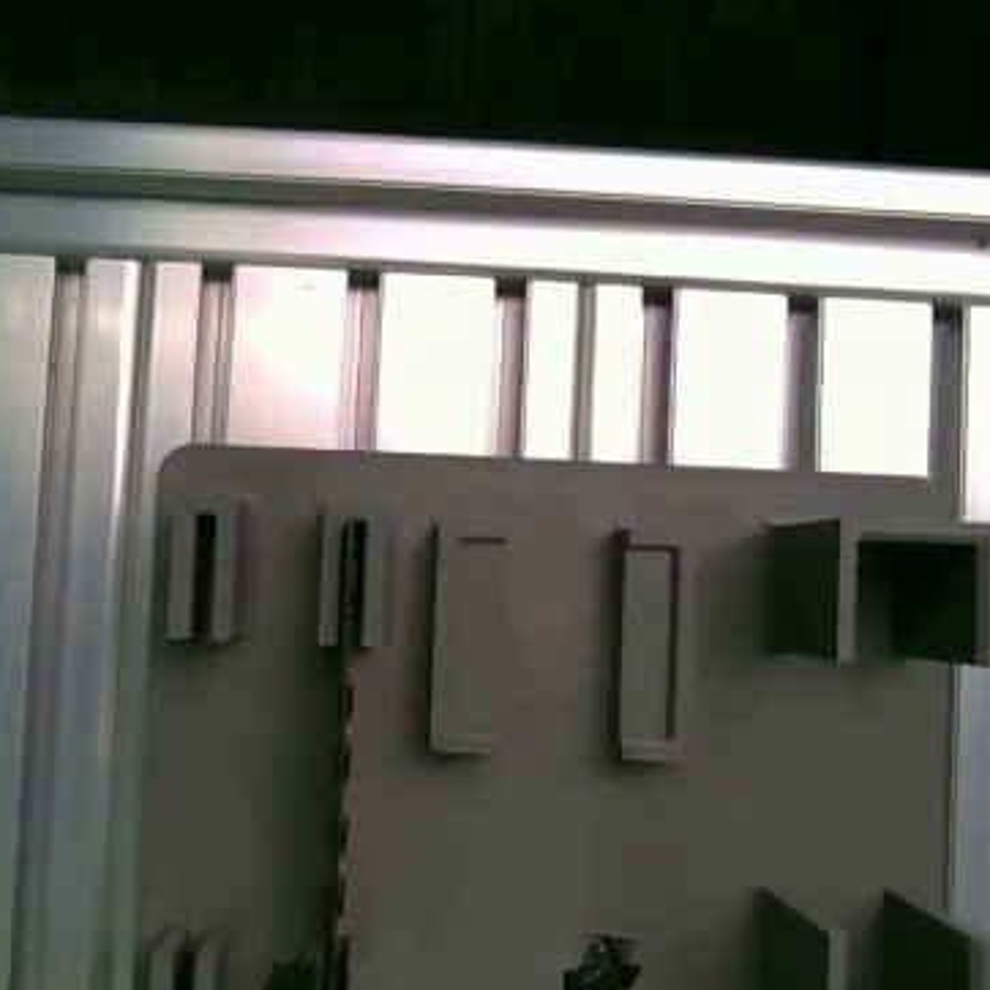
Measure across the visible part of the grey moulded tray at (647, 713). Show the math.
Actual size ≈ 20.8 cm
Edges: (146, 801), (944, 833)
Size in pixels = √((944 - 146)² + (833 - 801)²) = 799 px
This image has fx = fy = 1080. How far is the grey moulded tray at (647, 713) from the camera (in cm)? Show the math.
Distance = focal length × actual size / size in pixels = 1080 × 20.8 / 799 = 28.1 cm
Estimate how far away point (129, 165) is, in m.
0.290
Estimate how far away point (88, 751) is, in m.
0.285
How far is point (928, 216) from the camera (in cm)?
29.2
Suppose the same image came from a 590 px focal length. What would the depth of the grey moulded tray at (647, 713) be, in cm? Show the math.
Distance = focal length × actual size / size in pixels = 590 × 20.8 / 799 = 15.4 cm
